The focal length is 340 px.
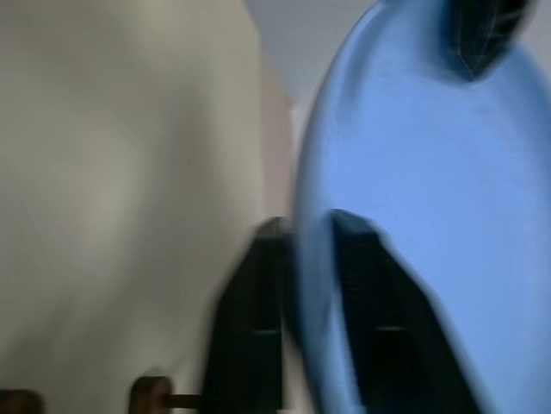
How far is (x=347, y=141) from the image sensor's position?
0.12m

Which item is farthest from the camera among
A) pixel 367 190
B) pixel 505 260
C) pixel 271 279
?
pixel 505 260

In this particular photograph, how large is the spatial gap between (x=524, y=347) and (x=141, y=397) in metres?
0.22

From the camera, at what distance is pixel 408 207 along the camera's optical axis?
5.06 inches

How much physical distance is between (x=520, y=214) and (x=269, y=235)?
0.510 ft

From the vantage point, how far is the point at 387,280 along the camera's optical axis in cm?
7.0

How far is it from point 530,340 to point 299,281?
143mm

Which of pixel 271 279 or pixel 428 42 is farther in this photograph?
pixel 428 42

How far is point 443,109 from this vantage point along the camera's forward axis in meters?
0.15

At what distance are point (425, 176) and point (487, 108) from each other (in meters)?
0.07

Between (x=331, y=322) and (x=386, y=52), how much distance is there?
0.335 feet

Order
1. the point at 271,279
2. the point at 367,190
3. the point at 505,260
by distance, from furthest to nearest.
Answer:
the point at 505,260, the point at 367,190, the point at 271,279

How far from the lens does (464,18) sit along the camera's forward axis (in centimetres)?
13.8

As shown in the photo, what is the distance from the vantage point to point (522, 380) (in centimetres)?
14.9

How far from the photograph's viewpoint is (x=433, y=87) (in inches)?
5.68

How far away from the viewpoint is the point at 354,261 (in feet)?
0.25

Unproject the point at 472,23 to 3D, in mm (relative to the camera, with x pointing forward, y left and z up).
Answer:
(138, -82, 75)

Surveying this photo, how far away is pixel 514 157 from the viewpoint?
0.573ft

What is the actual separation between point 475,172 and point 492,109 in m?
0.04

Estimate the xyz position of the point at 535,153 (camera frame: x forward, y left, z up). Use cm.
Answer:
(17.6, -13.8, 2.8)

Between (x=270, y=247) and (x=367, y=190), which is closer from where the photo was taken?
(x=270, y=247)

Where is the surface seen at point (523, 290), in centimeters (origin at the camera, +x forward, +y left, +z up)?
(16.3, -12.2, -4.0)

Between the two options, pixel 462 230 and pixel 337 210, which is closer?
pixel 337 210
